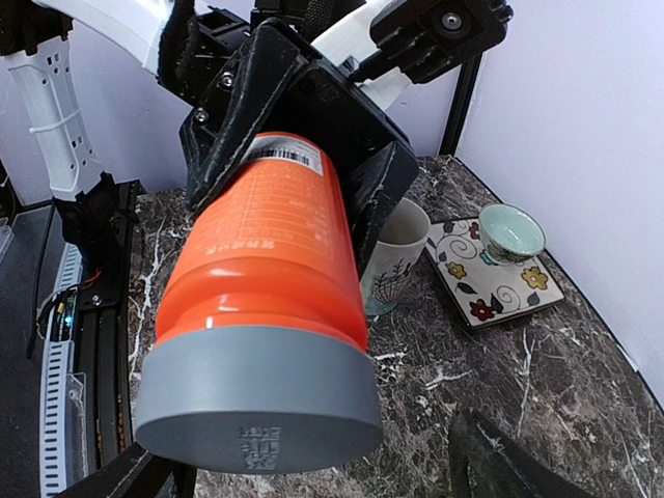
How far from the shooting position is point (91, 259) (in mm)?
444

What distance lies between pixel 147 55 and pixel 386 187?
21.0 cm

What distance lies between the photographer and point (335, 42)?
0.15m

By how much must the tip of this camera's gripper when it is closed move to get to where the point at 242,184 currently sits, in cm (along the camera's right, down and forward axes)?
(-2.3, -7.0, 0.2)

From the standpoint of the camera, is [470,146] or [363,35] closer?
[363,35]

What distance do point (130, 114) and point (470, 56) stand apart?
0.62 metres

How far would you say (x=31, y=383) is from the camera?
0.33 metres

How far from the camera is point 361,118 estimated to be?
152mm

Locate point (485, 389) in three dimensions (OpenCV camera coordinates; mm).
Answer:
(202, 173, 388)

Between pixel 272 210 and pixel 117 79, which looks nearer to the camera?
pixel 272 210

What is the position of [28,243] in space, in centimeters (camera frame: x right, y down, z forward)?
(-53.1, -1.2, 49.0)

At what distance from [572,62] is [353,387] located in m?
0.68

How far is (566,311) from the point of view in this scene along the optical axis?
1.573 feet

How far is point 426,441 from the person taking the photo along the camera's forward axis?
1.124ft

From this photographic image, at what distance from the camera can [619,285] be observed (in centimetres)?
45.3

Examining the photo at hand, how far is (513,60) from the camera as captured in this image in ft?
1.91

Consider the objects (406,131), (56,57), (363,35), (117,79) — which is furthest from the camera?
(406,131)

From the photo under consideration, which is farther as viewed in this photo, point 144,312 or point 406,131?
point 406,131

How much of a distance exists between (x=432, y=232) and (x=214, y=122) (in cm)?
48.2

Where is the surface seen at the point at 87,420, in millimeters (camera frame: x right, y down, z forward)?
(-268, 195, 312)

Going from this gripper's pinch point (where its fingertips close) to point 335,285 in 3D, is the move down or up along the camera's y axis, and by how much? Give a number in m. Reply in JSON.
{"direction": "up", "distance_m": 0.045}

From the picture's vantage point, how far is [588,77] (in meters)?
0.43

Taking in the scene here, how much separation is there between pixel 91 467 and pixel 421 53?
45.0cm

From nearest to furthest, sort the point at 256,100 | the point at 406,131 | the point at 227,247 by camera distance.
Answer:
the point at 227,247 < the point at 256,100 < the point at 406,131

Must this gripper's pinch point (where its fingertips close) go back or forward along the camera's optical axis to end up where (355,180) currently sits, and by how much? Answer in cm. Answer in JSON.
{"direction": "forward", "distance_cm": 6.6}

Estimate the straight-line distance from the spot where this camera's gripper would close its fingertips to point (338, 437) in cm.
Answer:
4.1
